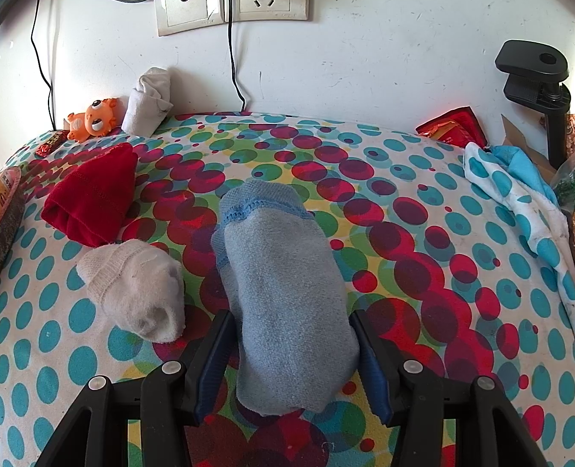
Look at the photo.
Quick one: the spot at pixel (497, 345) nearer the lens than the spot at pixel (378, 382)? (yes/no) No.
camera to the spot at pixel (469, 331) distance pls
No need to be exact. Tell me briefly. Its depth is about 11 centimeters.
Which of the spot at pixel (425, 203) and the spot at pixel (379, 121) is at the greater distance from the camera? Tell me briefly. The spot at pixel (379, 121), by depth.
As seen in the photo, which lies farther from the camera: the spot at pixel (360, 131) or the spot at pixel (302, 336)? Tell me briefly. the spot at pixel (360, 131)
